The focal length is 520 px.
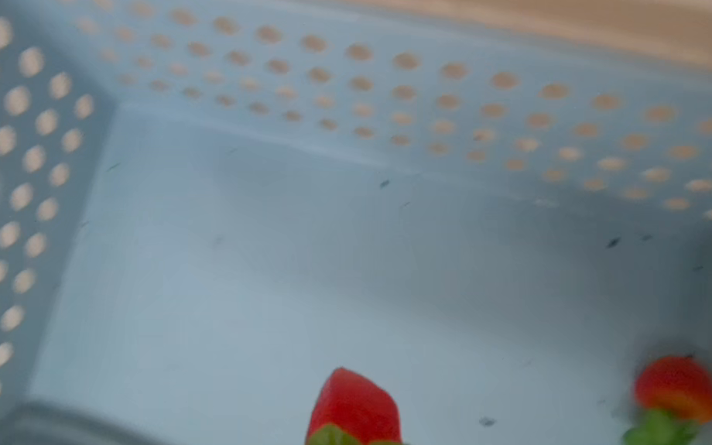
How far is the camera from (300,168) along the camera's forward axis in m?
0.240

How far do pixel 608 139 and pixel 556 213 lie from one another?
49 millimetres

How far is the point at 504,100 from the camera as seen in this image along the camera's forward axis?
0.588 feet

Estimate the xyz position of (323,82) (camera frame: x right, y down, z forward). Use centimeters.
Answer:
(-1.2, -4.4, 19.1)

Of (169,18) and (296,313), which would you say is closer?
(169,18)

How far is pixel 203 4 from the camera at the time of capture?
168 millimetres

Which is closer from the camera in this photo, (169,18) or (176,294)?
(169,18)

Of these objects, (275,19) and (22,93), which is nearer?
(275,19)

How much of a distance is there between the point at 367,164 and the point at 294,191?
0.034 m

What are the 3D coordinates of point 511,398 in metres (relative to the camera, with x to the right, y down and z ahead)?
(0.062, 0.066, 0.206)

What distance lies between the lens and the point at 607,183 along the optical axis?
0.203 metres

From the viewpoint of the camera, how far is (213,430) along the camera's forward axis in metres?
0.208

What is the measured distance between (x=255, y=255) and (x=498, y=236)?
0.343 feet

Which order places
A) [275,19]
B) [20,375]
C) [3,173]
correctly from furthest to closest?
[20,375]
[3,173]
[275,19]

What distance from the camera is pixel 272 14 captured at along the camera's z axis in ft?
0.545

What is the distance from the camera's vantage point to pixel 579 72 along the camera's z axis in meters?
0.163

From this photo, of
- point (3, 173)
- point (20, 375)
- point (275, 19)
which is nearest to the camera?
point (275, 19)

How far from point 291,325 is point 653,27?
20.5 cm

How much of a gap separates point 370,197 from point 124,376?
132mm

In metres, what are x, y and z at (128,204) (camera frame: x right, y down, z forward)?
(-0.106, -0.007, 0.238)

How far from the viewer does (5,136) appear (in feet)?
0.620

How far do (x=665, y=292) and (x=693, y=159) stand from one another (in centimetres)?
5.8

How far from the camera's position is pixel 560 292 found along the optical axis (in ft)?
0.714
